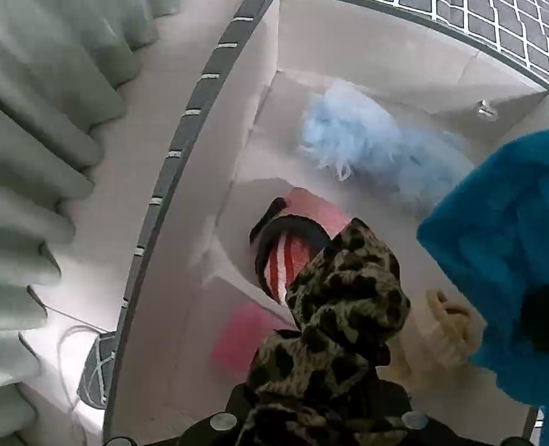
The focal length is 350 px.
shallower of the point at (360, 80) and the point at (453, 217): point at (453, 217)
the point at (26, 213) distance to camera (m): 0.64
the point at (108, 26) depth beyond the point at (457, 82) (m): 0.48
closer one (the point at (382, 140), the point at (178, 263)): point at (178, 263)
